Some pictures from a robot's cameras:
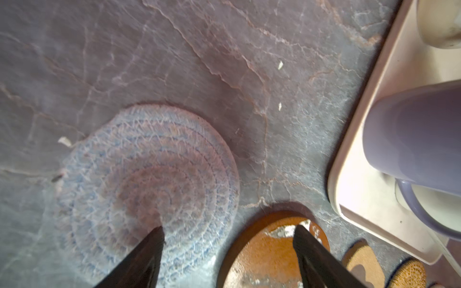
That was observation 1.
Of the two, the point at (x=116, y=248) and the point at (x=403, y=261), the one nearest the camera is the point at (x=116, y=248).
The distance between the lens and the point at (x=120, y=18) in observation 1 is 88 millimeters.
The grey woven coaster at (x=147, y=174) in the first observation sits 100 millimeters from the camera.
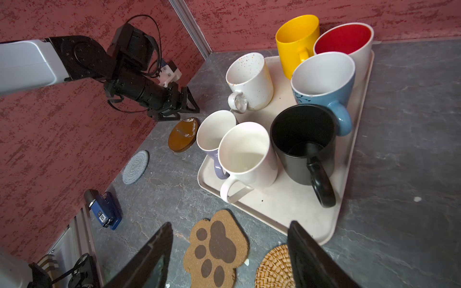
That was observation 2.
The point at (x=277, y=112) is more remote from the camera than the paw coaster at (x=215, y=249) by 85 millimeters.
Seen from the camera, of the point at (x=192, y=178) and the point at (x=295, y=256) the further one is the point at (x=192, y=178).
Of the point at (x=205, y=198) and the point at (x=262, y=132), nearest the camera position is the point at (x=262, y=132).
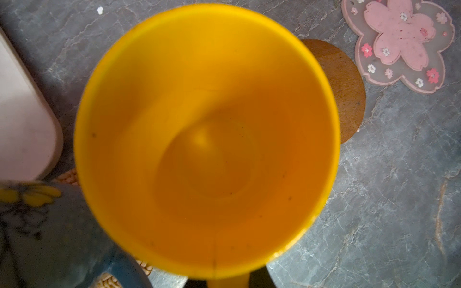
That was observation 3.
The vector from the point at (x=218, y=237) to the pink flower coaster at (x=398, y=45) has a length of 291 millimeters.
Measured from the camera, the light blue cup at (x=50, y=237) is 59 millimeters away.
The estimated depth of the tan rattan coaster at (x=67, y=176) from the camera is 132 millimeters.
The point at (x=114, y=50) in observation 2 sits 309 millimeters from the camera.
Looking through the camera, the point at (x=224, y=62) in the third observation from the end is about 110 millimeters away.
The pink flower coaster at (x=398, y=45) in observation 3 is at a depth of 199 millimeters.
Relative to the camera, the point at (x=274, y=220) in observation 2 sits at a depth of 262 millimeters.
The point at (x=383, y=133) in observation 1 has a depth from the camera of 148 millimeters.
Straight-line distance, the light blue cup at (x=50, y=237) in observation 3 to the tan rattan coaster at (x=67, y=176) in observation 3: 99 millimeters.
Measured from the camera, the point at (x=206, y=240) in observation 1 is 118 millimeters away.
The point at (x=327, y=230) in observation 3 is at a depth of 163 millimeters.
